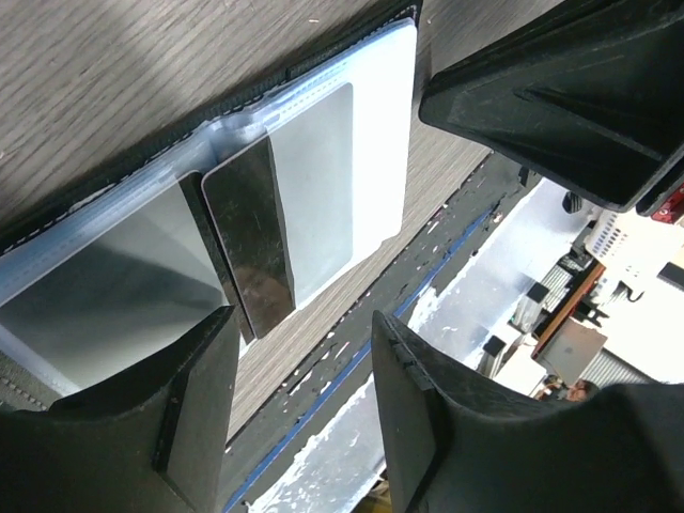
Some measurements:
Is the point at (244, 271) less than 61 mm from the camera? no
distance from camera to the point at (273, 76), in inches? 4.8 in
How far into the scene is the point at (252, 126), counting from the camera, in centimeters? 11.7 cm
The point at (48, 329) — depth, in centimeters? 10.1 cm
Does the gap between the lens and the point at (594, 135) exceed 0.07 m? yes
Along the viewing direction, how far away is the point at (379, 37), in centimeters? 13.4 cm
